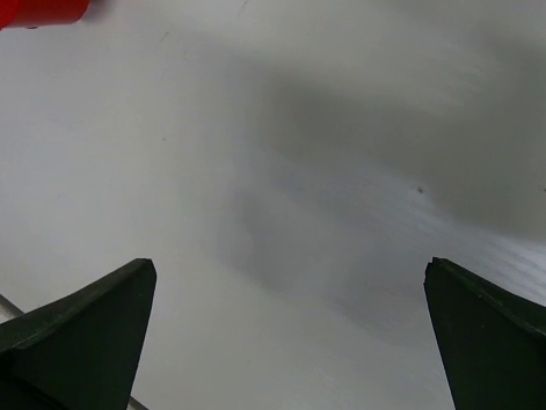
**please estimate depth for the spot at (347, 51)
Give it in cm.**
15.8cm.

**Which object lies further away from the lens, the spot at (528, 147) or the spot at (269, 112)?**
The spot at (269, 112).

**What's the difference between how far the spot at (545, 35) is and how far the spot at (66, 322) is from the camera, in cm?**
3.3cm.

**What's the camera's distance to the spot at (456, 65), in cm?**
14.3cm.

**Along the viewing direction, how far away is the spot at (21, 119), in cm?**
26.0cm.

